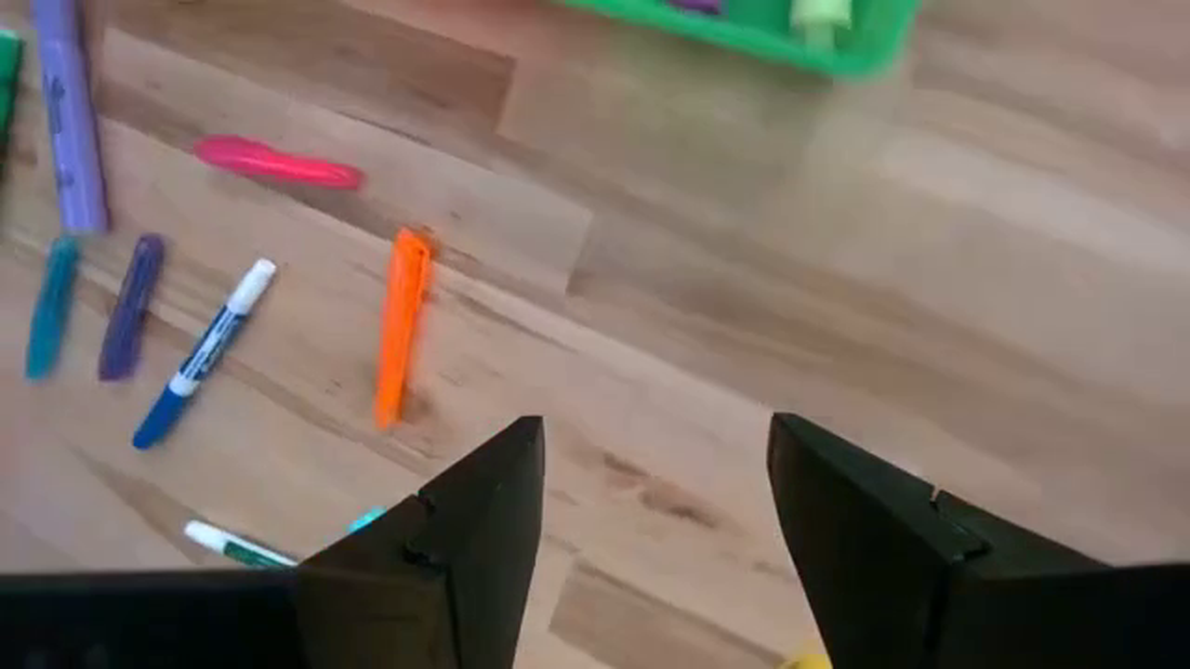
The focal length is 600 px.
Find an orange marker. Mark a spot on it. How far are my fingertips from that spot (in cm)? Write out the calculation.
Where the fingertips would meet: at (663, 436), depth ~ 10.9 cm
Orange marker: at (411, 249), depth ~ 25.2 cm
Ahead = object depth - fingertip depth = 25.2 - 10.9 = 14.3 cm
Right of the fingertips ~ -9.1 cm
Down from the fingertips ~ -5.4 cm
Total distance = sqrt(ahead**2 + right**2 + down**2) = sqrt(14.3**2 + (-9.1)**2 + (-5.4)**2) = 17.8 cm
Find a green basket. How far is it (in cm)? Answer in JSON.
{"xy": [845, 64], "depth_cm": 14.6}
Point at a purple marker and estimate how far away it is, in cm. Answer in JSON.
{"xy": [71, 64], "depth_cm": 29.6}
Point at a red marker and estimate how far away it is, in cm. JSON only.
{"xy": [237, 155], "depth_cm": 27.2}
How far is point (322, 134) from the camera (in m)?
0.266
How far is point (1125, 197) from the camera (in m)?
0.177
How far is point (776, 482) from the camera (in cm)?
10.1
